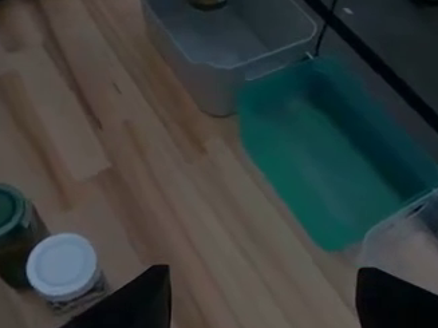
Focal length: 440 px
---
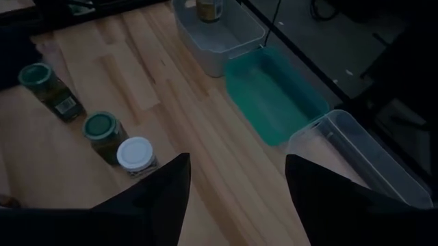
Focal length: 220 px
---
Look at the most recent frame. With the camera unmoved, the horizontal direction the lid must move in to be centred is right.
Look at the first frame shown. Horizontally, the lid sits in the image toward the left.
